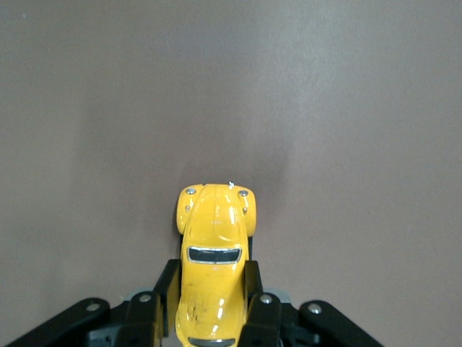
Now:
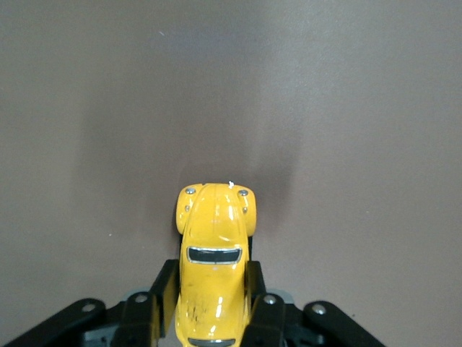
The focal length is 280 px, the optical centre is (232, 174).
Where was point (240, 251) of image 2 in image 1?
moved
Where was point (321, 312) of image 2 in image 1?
on the gripper
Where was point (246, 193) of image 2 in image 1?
moved
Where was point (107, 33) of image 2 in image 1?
[70, 300]
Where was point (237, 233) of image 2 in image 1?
moved
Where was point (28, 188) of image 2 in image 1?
out of view
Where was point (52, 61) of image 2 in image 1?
[12, 330]
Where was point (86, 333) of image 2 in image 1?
on the gripper
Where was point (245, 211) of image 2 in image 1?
moved
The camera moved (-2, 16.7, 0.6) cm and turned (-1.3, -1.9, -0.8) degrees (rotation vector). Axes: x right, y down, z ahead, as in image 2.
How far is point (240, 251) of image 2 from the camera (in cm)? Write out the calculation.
In image 1: it moved, so can't triangulate
Estimated depth ≈ 14.8 cm
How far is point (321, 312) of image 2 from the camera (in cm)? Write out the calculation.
In image 1: it moves with the camera, so can't triangulate
Estimated depth ≈ 10.5 cm
